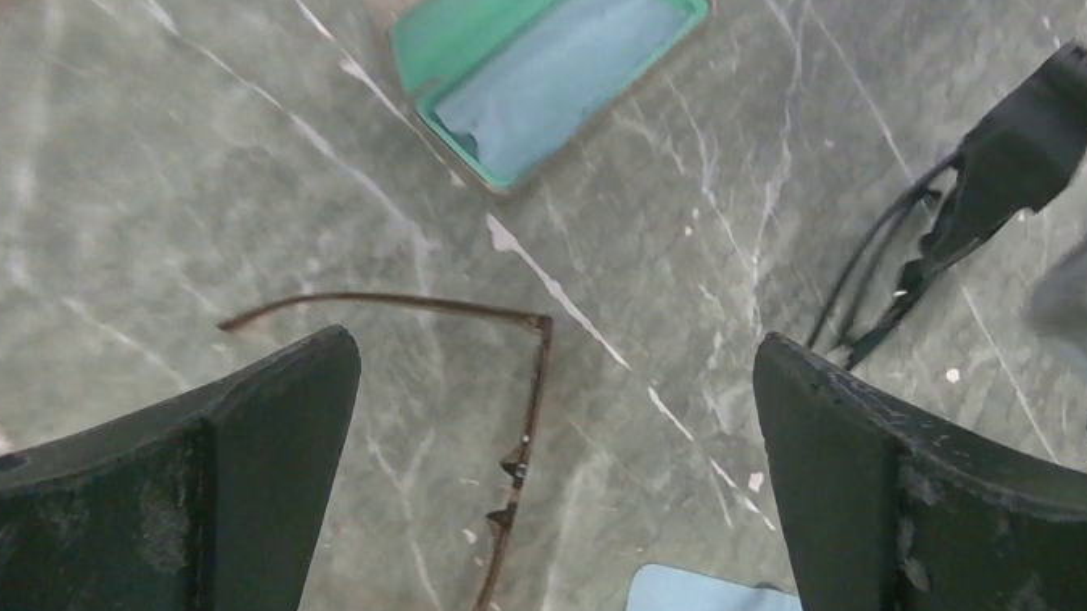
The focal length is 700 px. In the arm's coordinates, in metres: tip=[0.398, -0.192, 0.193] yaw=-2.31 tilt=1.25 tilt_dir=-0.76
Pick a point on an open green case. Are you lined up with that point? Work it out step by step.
Open green case: pixel (553, 45)
Spot straight below the gripper: (535, 424)
Gap right in the picture ≈ 0.003 m
Gap up in the picture ≈ 0.193 m
Picture right, in the arm's axes = (cos(yaw), sin(yaw)) = (cos(-2.31), sin(-2.31)) = (-0.674, -0.739)
Picture up, in the arm's axes = (-sin(yaw), cos(yaw)) = (0.739, -0.674)
Move = gap right × picture right + gap up × picture up = 0.003 × (-0.674, -0.739) + 0.193 × (0.739, -0.674) = (0.141, -0.132) m
Goal = tip + move = (0.398, -0.192) + (0.141, -0.132) = (0.539, -0.324) m
Length of the move = √(0.141² + (-0.132)²) = 0.193 m
Lined up (within 0.02 m)? 0.193 ≥ 0.02, so no
